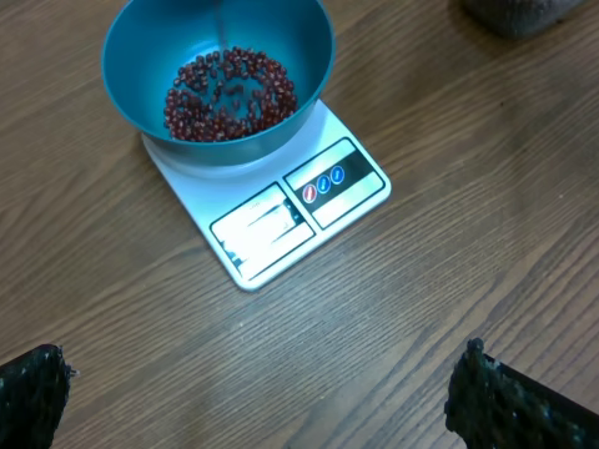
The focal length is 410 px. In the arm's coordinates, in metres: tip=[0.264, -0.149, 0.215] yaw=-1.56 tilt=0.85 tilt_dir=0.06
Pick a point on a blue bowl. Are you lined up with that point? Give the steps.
Blue bowl: pixel (165, 30)
Going straight down, the gripper lands at: (280, 385)
Offset right in the image ≈ -0.092 m
Offset up in the image ≈ 0.274 m
Image right, in the arm's axes = (cos(yaw), sin(yaw)) = (cos(-1.56), sin(-1.56)) = (0.011, -1.000)
Image up, in the arm's axes = (-sin(yaw), cos(yaw)) = (1.000, 0.011)
Move = offset right * image right + offset up * image up = -0.092 * (0.011, -1.000) + 0.274 * (1.000, 0.011) = (0.273, 0.095) m
Target = tip + move = (0.264, -0.149) + (0.273, 0.095) = (0.537, -0.054) m
Distance to move = sqrt(0.273^2 + 0.095^2) = 0.289 m
Lined up (within 0.02 m)? 0.289 >= 0.02, so no
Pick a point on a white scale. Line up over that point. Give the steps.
White scale: pixel (270, 206)
Going straight down, the gripper lands at: (280, 385)
Offset right in the image ≈ -0.007 m
Offset up in the image ≈ 0.136 m
Image right, in the arm's axes = (cos(yaw), sin(yaw)) = (cos(-1.56), sin(-1.56)) = (0.011, -1.000)
Image up, in the arm's axes = (-sin(yaw), cos(yaw)) = (1.000, 0.011)
Move = offset right * image right + offset up * image up = -0.007 * (0.011, -1.000) + 0.136 * (1.000, 0.011) = (0.136, 0.008) m
Target = tip + move = (0.264, -0.149) + (0.136, 0.008) = (0.400, -0.141) m
Distance to move = sqrt(0.136^2 + 0.008^2) = 0.136 m
Lined up already (within 0.02 m)? 0.136 >= 0.02, so no
